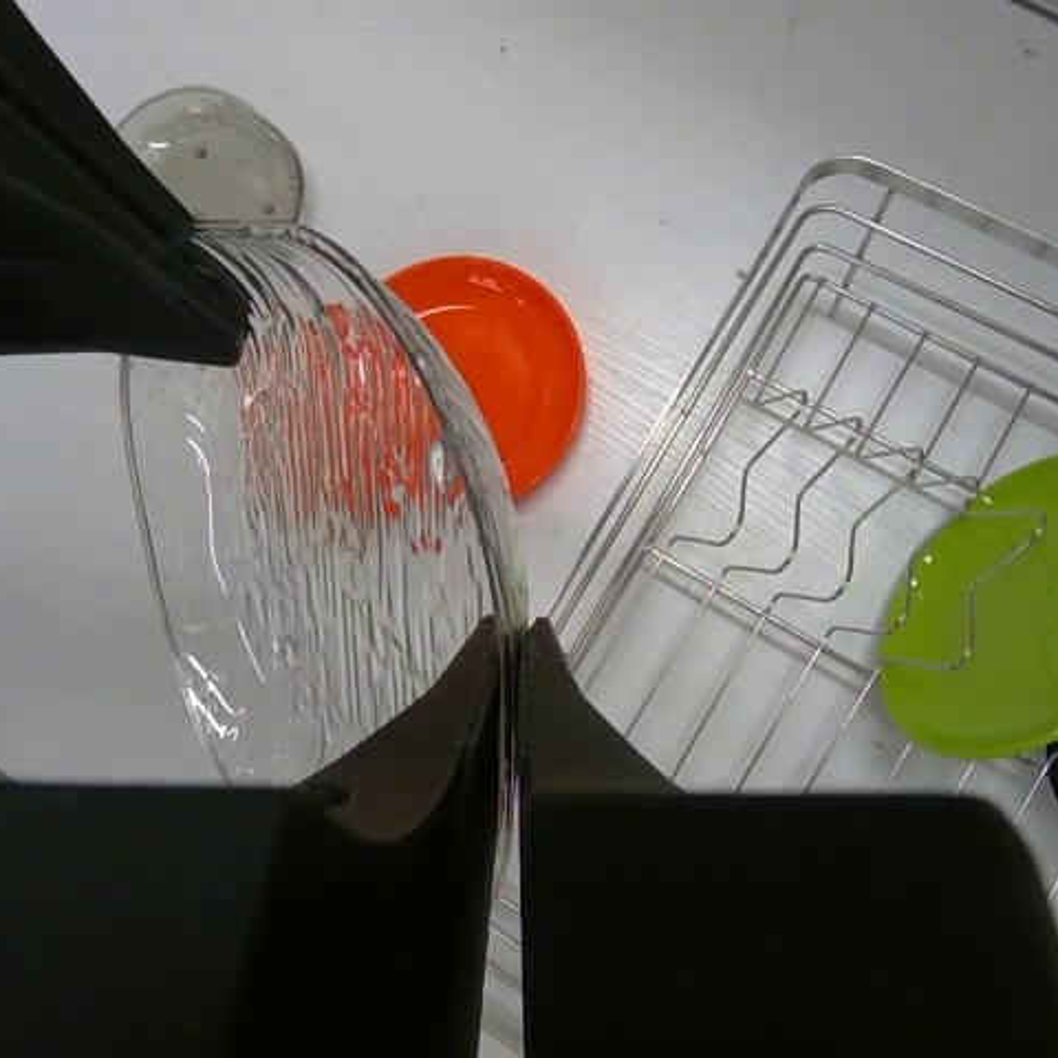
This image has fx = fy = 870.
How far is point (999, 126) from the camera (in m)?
0.476
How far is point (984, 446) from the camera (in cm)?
45.5
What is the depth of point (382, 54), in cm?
53.4
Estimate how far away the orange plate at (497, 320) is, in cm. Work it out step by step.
True size ≈ 13.2 cm
Opposite edges: (452, 257), (566, 448)
Size in the image = √((566 − 452)² + (448 − 257)²) = 222 px
Depth = focal length × true size / size in the image = 870 × 13.2 / 222 = 51.7 cm
